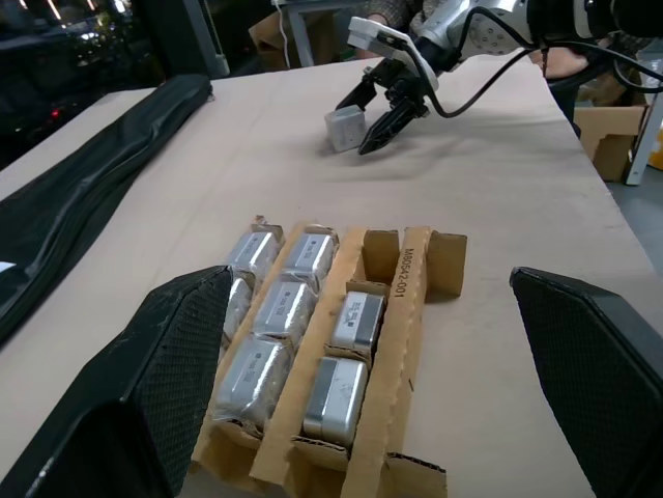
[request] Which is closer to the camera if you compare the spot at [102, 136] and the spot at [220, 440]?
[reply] the spot at [220, 440]
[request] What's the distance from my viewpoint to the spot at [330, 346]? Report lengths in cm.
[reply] ~22.1 cm
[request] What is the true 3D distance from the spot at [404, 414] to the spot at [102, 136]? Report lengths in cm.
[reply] ~54.1 cm
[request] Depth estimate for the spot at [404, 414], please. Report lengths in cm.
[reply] ~21.0 cm
